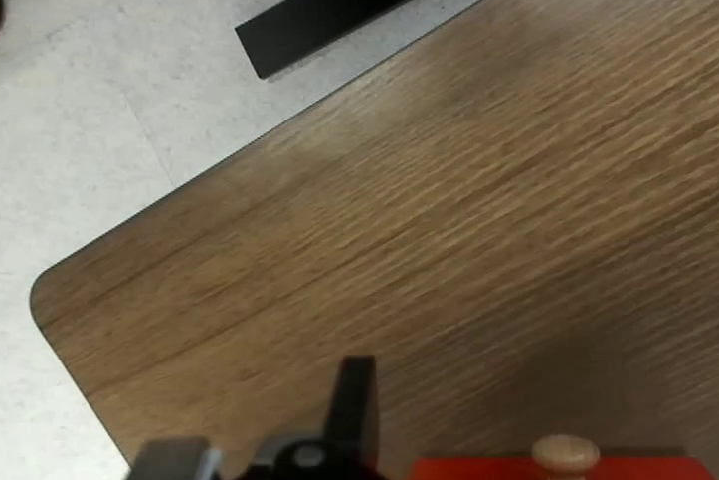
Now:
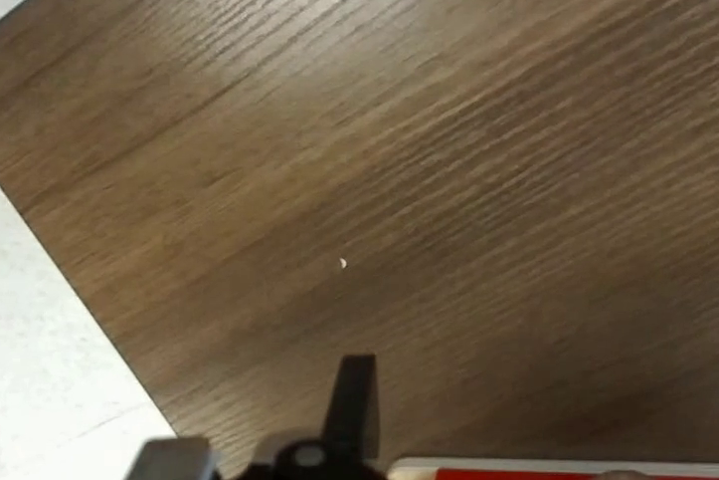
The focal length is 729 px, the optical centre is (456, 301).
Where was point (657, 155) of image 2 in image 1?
[605, 371]
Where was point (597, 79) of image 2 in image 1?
[558, 313]
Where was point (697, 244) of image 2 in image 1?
[636, 438]
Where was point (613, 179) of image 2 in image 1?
[570, 387]
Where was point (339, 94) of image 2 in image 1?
[357, 315]
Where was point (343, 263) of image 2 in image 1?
hidden
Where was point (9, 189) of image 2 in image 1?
[77, 377]
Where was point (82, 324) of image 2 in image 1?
[62, 412]
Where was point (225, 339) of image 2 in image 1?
out of view
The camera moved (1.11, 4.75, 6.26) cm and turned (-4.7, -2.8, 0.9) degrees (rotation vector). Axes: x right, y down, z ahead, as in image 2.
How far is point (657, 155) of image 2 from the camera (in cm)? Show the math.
Same point in image 1: (605, 371)
Lens distortion: small
Without the rotation = (605, 371) rotated by (4.7, 2.8, -0.9) degrees = (642, 309)
Shift in y = 309 - 155 = 154 px
Pixels from centre = 309 - 301 = 8 px
Depth = (focal length * move down - pixels from centre * move ahead) / shift = (729 * 4.75 - 8 * 6.26) / 154 = (3462.75 - 50.08) / 154 = 3412.67 / 154 = 22.2 cm
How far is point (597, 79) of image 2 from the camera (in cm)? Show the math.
Same point in image 1: (558, 313)
Lens distortion: small
Without the rotation = (558, 313) rotated by (4.7, 2.8, -0.9) degrees = (595, 251)
Shift in y = 251 - 79 = 172 px
Pixels from centre = 251 - 301 = -50 px
Depth = (focal length * move down - pixels from centre * move ahead) / shift = (729 * 4.75 - (-50) * 6.26) / 172 = (3462.75 - (-313)) / 172 = 3775.75 / 172 = 22.0 cm
